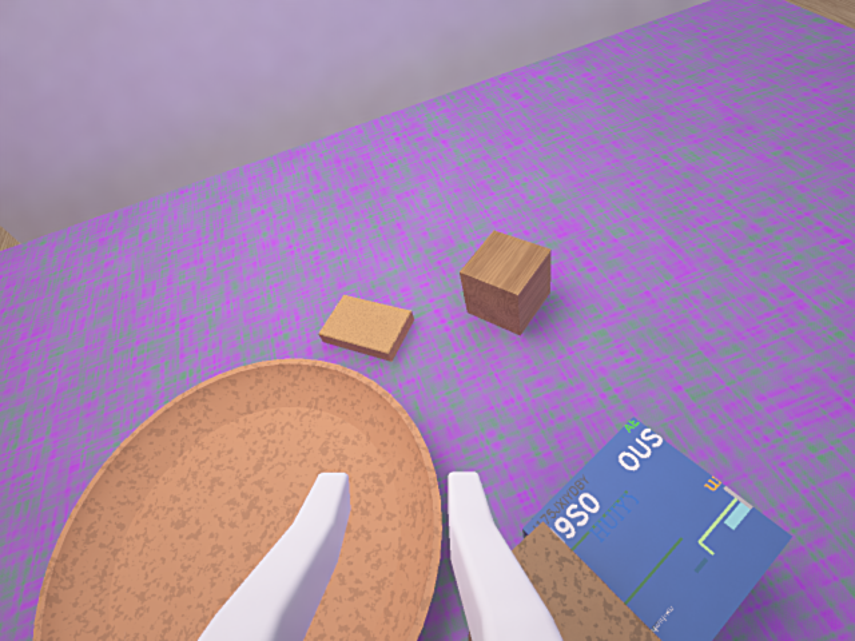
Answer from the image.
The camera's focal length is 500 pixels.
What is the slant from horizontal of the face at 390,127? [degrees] 0
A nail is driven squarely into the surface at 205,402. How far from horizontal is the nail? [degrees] 46
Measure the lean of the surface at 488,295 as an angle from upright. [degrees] 0
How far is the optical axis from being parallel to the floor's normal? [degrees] 39
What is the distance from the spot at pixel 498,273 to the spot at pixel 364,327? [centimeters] 11.2
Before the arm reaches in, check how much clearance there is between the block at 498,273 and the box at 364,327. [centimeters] 4.2
